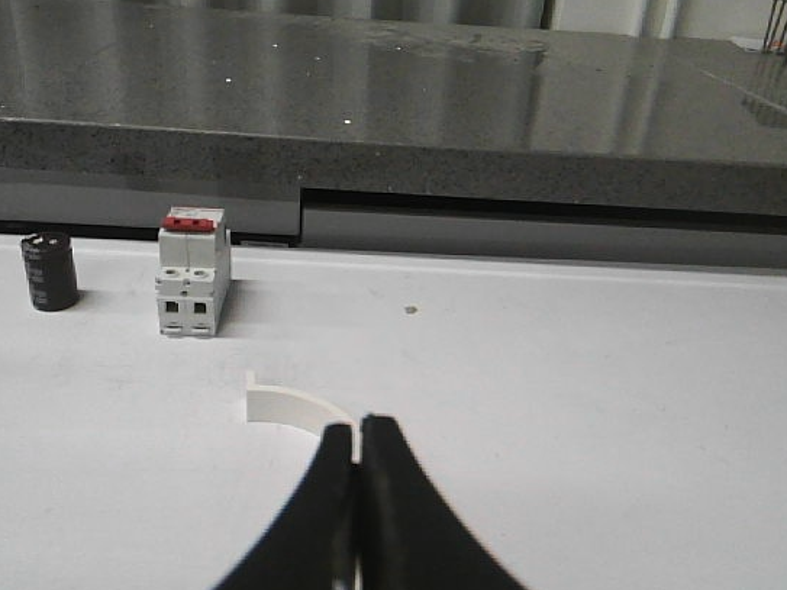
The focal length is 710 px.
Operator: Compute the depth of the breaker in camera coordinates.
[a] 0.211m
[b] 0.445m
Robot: [b] 0.445m
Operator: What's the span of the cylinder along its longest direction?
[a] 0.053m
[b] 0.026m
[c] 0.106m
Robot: [a] 0.053m
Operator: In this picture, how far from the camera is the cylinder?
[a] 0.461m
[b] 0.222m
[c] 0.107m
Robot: [a] 0.461m
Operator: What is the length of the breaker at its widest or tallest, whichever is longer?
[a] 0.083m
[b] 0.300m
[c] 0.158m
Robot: [a] 0.083m
